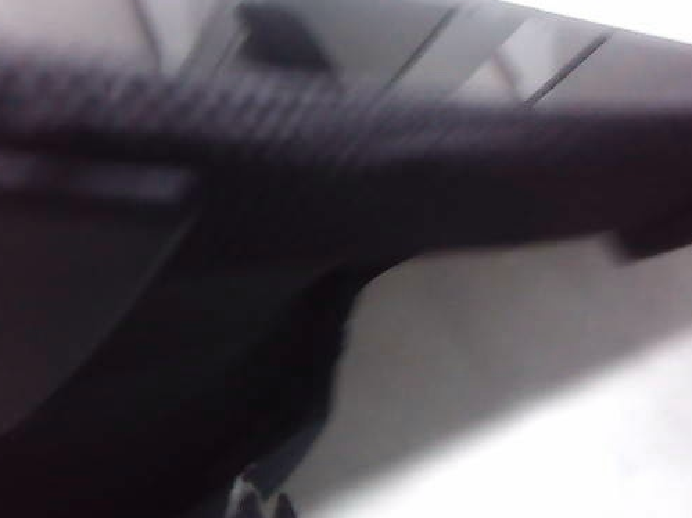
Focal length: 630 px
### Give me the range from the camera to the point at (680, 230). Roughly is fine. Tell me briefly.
Along the camera's viewing axis, the point at (680, 230) is 16 centimetres out.

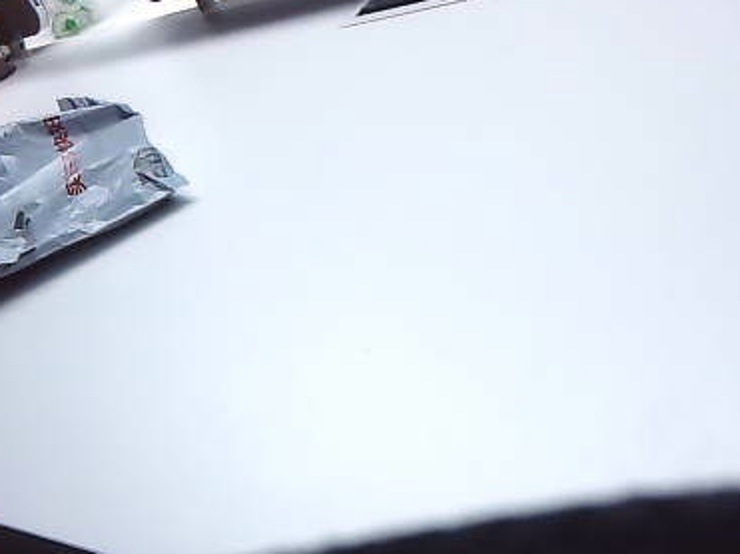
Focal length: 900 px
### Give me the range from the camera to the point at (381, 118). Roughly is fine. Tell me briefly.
Along the camera's viewing axis, the point at (381, 118) is 71 centimetres out.

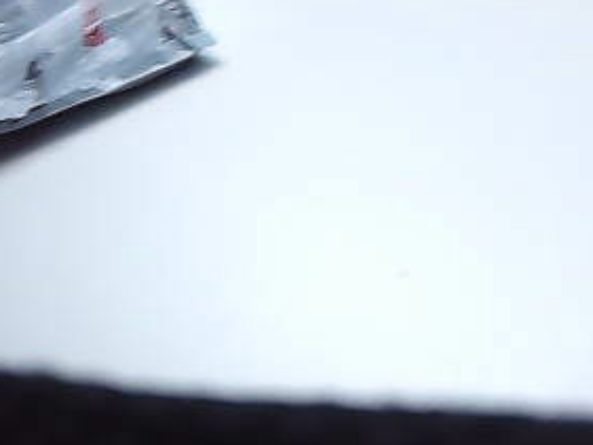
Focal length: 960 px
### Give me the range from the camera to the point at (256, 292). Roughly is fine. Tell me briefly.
Along the camera's viewing axis, the point at (256, 292) is 45 centimetres out.

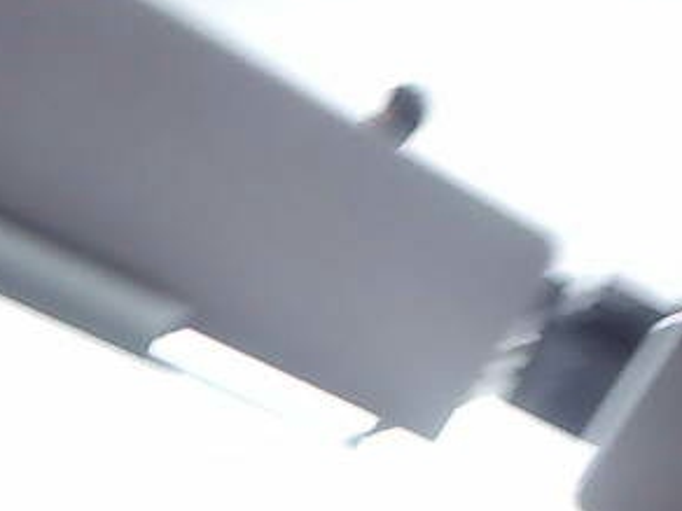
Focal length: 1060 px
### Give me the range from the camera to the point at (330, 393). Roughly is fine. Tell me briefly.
Along the camera's viewing axis, the point at (330, 393) is 134 centimetres out.

